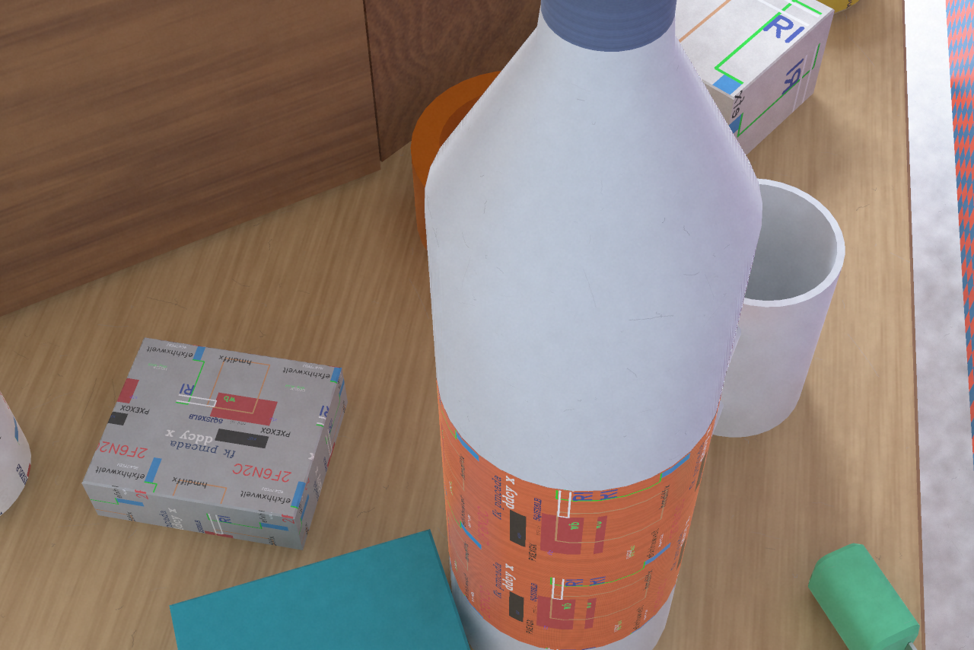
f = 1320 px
what depth is the box near column 218, row 443 at
a: 1.125m b: 0.539m
Answer: b
Please report the distance between the lens and the point at column 676, row 47.
a: 0.179m b: 0.302m
Answer: b
Where along the depth axis is the point at column 783, row 410, counting from the camera?
a: 0.120m b: 1.230m c: 0.567m d: 0.261m
Answer: c
Of the point at column 845, row 7 and the point at column 574, row 648, which is a longer way from the camera?
a: the point at column 845, row 7 b: the point at column 574, row 648
Answer: a
Estimate how far from the lens the point at column 935, row 640 is.
a: 1.473m b: 0.750m c: 0.382m d: 0.195m
Answer: a
Which sits in front relative to the camera, the point at column 932, row 647 or the point at column 97, row 508?
a: the point at column 932, row 647 b: the point at column 97, row 508
Answer: b
